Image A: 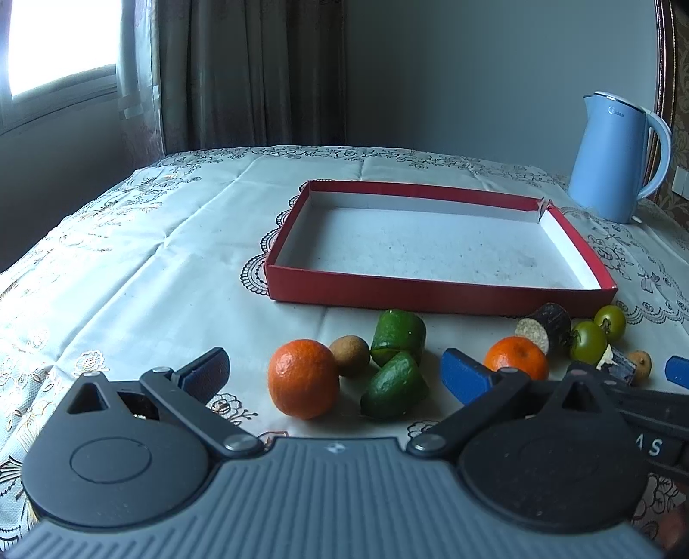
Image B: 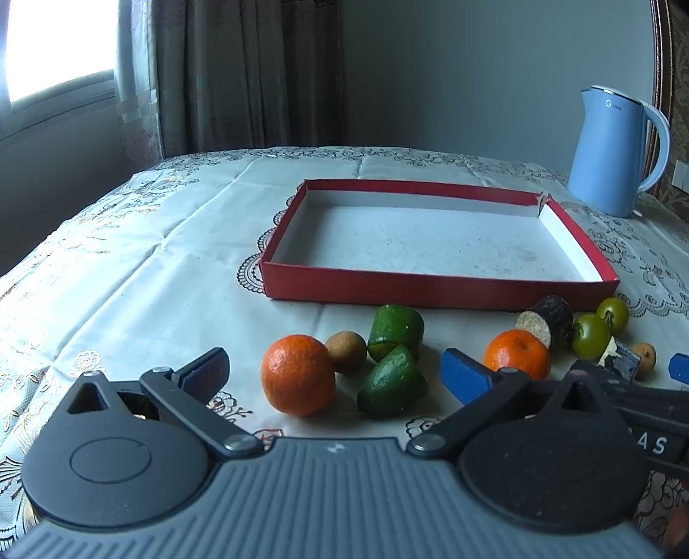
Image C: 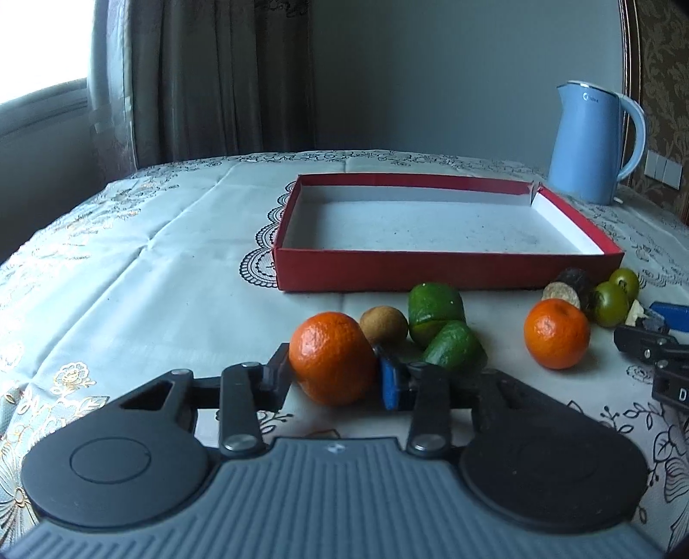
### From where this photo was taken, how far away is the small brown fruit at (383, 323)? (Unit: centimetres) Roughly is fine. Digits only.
16

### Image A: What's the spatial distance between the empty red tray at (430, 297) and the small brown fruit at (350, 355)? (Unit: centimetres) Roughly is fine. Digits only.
8

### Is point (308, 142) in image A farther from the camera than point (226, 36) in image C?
yep

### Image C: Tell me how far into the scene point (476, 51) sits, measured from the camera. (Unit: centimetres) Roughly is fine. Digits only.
92

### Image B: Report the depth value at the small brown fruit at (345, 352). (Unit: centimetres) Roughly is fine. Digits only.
18

